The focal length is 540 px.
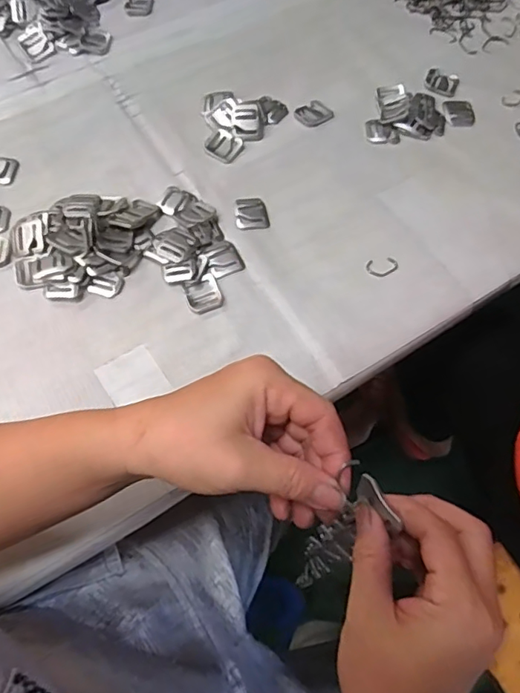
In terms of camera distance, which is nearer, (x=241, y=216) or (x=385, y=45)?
(x=241, y=216)

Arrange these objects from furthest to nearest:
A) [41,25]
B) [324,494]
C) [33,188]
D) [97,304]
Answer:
[41,25], [33,188], [97,304], [324,494]

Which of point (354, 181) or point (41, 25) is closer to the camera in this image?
point (354, 181)

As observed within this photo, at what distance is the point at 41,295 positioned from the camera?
1.529ft

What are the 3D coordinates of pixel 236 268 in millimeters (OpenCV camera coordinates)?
(-21, -70, 486)

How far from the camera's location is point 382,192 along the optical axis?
0.529 m

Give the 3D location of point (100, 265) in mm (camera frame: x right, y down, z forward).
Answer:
(-140, -71, 471)

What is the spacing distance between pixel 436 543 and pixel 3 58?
64.8 centimetres

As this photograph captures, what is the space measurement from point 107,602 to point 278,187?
39.6 cm

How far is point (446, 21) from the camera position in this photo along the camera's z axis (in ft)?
2.094

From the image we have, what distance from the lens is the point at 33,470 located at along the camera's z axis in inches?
11.20

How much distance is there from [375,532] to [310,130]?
0.428m

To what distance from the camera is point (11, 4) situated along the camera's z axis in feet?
1.999

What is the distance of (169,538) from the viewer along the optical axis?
48.2 cm

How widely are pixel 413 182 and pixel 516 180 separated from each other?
10.5cm

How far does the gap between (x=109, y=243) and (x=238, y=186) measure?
0.139m

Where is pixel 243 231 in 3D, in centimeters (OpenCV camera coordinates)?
(-1.6, -10.7, 50.3)

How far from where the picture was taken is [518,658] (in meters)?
0.506

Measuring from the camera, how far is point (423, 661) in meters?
0.232

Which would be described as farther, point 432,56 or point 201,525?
point 432,56

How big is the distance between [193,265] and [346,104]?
0.839 feet

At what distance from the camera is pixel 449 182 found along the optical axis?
0.540m

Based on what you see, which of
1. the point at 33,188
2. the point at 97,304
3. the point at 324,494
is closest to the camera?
the point at 324,494
